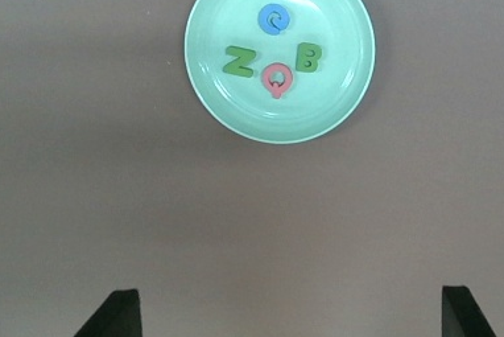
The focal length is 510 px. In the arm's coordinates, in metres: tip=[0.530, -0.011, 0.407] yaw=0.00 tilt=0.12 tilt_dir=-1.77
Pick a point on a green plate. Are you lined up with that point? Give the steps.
Green plate: at (279, 38)
Going straight down, the gripper lands at: (319, 78)
Error right in the picture ≈ -0.043 m
Error up in the picture ≈ 0.043 m
Picture right, in the arm's axes = (cos(yaw), sin(yaw)) = (cos(0.00), sin(0.00)) = (1.000, 0.000)
Picture up, in the arm's axes = (-sin(yaw), cos(yaw)) = (0.000, 1.000)
Move = error right × picture right + error up × picture up = -0.043 × (1.000, 0.000) + 0.043 × (0.000, 1.000) = (-0.043, 0.043) m
Target = tip + move = (0.530, -0.011) + (-0.043, 0.043) = (0.487, 0.032) m
Length of the move = √((-0.043)² + 0.043²) = 0.061 m
Lined up (within 0.02 m)? 0.061 ≥ 0.02, so no
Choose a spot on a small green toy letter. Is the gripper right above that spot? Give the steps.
Small green toy letter: at (244, 56)
Going straight down, the gripper lands at: (319, 78)
Error right in the picture ≈ -0.080 m
Error up in the picture ≈ 0.026 m
Picture right, in the arm's axes = (cos(yaw), sin(yaw)) = (cos(0.00), sin(0.00)) = (1.000, 0.000)
Picture up, in the arm's axes = (-sin(yaw), cos(yaw)) = (0.000, 1.000)
Move = error right × picture right + error up × picture up = -0.080 × (1.000, 0.000) + 0.026 × (0.000, 1.000) = (-0.080, 0.026) m
Target = tip + move = (0.530, -0.011) + (-0.080, 0.026) = (0.450, 0.015) m
Length of the move = √((-0.080)² + 0.026²) = 0.084 m
Lined up (within 0.02 m)? 0.084 ≥ 0.02, so no
